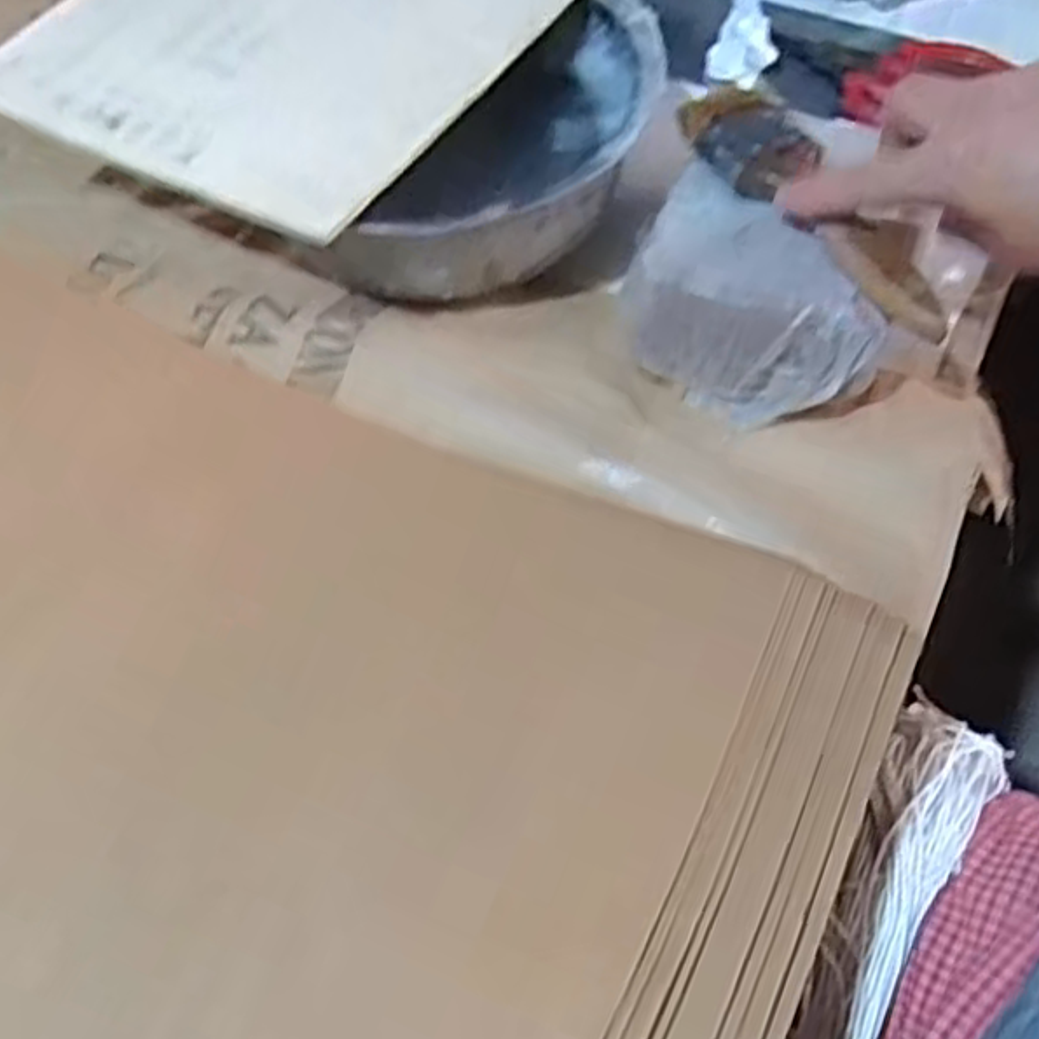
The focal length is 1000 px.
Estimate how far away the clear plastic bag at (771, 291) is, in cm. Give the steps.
Edges: (639, 245), (865, 390)
Actual size across the line of sight ≈ 12.3 cm
Size in pixels = √((865 − 639)² + (390 − 245)²) = 269 px
Distance = focal length × actual size / size in pixels = 1000 × 12.3 / 269 = 45.7 cm
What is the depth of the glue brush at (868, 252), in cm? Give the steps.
Edges: (702, 95), (946, 337)
Actual size across the line of sight ≈ 15.1 cm
Size in pixels = √((946 − 702)² + (337 − 95)²) = 344 px
Distance = focal length × actual size / size in pixels = 1000 × 15.1 / 344 = 43.9 cm
